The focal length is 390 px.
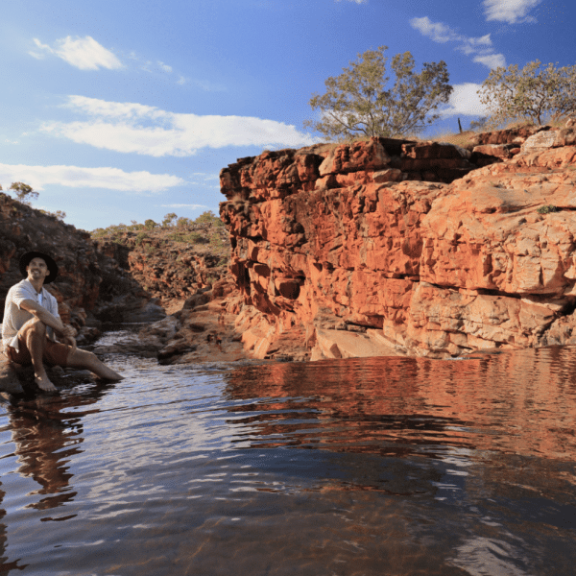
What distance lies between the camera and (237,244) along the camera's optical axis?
31094 mm

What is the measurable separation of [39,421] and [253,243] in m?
24.4

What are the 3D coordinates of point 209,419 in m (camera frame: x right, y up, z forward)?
(-0.97, -1.63, 4.88)

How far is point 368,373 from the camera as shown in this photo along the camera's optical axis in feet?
29.3

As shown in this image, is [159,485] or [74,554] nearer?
[74,554]

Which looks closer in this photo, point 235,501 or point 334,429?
point 235,501

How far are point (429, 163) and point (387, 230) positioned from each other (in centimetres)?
413

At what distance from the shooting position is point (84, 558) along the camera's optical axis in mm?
1974

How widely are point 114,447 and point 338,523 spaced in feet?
8.28

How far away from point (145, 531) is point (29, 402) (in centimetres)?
523

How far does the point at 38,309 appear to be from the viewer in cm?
694

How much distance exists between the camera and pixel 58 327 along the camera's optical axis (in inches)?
281

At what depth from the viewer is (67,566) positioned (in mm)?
1909

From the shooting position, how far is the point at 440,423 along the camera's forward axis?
4234 mm

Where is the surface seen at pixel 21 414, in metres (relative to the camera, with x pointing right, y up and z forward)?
(-3.68, -1.74, 5.43)

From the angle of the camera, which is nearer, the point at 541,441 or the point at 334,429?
the point at 541,441

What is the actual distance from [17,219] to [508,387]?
52024 millimetres

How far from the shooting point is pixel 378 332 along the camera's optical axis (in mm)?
18906

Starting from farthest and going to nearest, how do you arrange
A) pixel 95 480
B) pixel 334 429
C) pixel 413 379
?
pixel 413 379 > pixel 334 429 > pixel 95 480

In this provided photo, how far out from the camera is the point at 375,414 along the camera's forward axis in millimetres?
4805

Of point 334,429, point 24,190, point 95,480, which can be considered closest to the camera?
point 95,480

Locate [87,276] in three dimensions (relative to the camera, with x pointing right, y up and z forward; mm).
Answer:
(-27782, 1532, 54562)

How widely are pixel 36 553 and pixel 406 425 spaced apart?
338 cm
